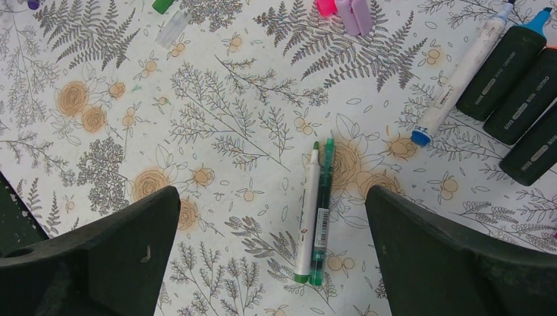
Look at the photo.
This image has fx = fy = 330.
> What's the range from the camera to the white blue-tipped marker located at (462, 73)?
25 centimetres.
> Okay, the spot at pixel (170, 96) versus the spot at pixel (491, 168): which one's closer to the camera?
The spot at pixel (491, 168).
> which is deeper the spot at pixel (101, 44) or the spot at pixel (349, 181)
The spot at pixel (101, 44).
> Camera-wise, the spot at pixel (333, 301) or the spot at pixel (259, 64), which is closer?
The spot at pixel (333, 301).
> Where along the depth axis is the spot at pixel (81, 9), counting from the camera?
37 centimetres.
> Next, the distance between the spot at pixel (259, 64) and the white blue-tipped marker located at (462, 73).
17 centimetres.
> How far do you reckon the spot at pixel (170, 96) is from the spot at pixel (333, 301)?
24 centimetres.
